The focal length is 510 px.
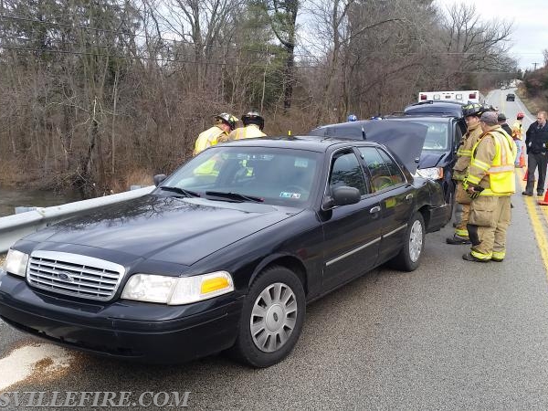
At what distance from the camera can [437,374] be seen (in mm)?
3436

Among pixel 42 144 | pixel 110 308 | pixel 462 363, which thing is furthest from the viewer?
pixel 42 144

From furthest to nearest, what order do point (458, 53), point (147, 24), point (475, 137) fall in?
point (458, 53) > point (147, 24) > point (475, 137)

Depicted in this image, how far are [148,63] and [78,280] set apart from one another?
67.6 feet

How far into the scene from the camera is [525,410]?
3019mm

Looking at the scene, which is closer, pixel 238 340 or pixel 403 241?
pixel 238 340

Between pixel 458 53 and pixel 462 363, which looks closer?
pixel 462 363

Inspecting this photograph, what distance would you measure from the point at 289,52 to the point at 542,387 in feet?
105

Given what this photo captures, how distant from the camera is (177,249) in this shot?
313 cm

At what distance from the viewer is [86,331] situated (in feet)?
9.61

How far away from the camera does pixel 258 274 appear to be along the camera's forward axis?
3.37 m

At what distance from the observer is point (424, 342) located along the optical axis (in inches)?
155

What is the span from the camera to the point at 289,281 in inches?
142

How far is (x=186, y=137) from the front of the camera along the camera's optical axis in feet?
66.6

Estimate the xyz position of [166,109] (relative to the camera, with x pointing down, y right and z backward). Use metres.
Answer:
(-3.91, -4.34, -21.06)

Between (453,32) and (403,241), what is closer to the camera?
(403,241)

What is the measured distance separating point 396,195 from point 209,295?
293 centimetres

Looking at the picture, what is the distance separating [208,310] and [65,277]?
34.5 inches

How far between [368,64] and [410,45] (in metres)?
3.23

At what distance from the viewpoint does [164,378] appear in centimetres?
335

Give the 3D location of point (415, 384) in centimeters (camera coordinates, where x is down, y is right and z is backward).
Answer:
(116, 91, -330)

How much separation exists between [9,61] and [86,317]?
94.8ft

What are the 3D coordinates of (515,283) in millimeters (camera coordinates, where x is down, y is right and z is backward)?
(841, 2602, -5449)
